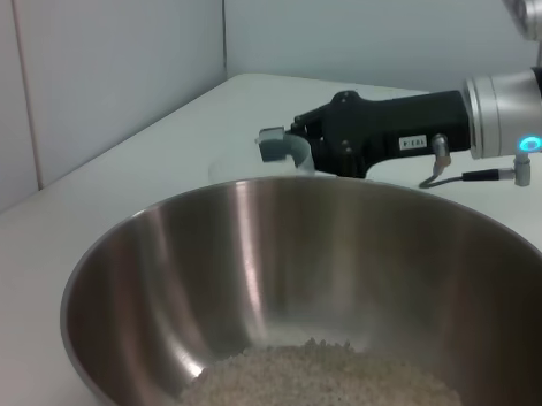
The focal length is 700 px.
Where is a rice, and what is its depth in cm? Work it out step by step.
Location: (312, 381)
Opposite edges: (195, 380), (439, 380)
Size in the image = 439 − 195 = 244 px
Real size ≈ 12.5 cm
Distance from the camera = focal length × real size ÷ size in the image = 700 × 12.5 ÷ 244 = 35.9 cm
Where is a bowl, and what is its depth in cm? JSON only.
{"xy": [228, 268], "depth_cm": 40.1}
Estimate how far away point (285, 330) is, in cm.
40.4
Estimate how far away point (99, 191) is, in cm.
60.3
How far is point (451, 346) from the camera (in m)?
0.358
